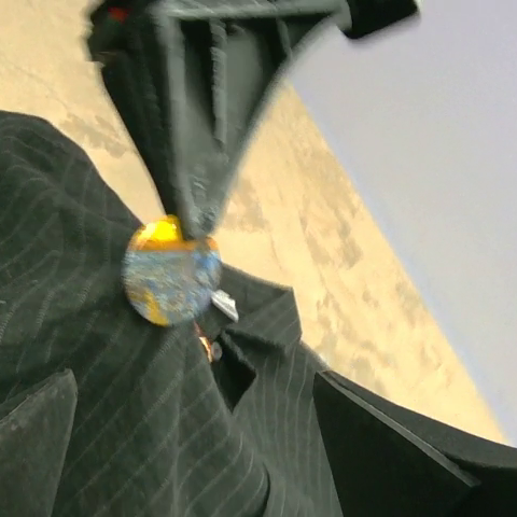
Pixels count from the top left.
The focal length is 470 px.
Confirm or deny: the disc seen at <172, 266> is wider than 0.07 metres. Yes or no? No
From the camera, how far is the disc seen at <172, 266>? 17.6 centimetres, roughly.
